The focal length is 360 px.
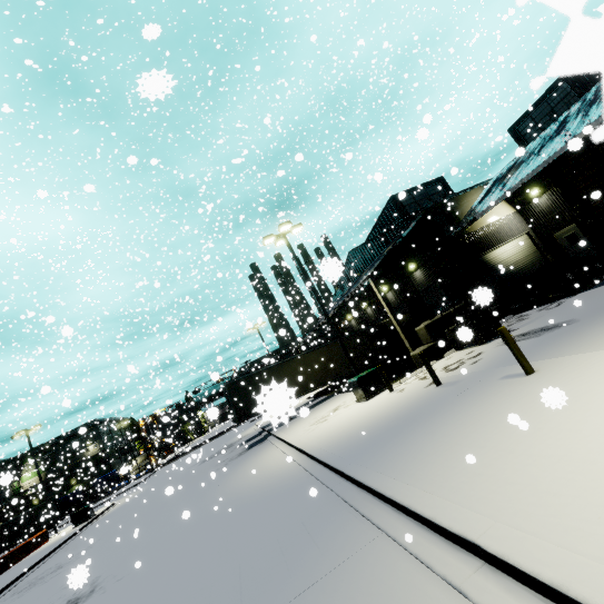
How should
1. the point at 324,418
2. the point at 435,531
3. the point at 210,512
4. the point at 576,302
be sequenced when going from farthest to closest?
the point at 324,418 > the point at 210,512 > the point at 576,302 > the point at 435,531

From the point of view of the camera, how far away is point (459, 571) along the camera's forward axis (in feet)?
12.9

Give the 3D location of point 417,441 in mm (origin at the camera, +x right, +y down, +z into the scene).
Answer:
(2489, 2960, 7868)

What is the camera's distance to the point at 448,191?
26.6 meters

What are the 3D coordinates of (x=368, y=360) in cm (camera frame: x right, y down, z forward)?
(502, 433, 2712)

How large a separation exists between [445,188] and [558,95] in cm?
835

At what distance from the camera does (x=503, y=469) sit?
4.98 metres

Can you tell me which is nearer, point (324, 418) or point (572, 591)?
point (572, 591)

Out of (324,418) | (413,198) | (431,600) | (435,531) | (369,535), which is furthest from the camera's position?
(413,198)

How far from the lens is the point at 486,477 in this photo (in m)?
5.03

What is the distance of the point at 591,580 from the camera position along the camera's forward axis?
2827 millimetres

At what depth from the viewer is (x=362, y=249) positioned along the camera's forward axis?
31.5m

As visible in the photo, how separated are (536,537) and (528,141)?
90.6 ft

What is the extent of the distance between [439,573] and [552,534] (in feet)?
4.28

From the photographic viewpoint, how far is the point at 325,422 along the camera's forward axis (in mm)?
16810

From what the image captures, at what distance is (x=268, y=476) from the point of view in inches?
527

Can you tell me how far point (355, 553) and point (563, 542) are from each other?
308 centimetres

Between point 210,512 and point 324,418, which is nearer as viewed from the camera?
point 210,512

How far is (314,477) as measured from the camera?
10.3 metres

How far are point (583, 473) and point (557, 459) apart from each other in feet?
1.68

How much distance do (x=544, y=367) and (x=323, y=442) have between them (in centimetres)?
745

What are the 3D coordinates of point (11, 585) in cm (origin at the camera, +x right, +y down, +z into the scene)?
(-1527, 1483, 1959)
